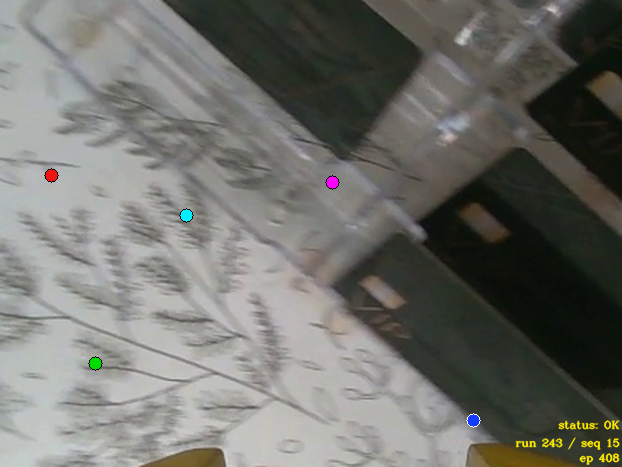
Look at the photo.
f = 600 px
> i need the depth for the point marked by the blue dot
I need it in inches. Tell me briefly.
About 7.0 inches from the camera.
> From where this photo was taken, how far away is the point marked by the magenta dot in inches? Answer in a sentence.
The depth is 7.3 inches.
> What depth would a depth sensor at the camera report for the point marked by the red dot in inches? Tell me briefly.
7.4 inches.
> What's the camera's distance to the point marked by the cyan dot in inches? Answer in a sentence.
It's roughly 7.4 inches from the lens.
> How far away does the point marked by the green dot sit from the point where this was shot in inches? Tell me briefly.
7.4 inches or so.
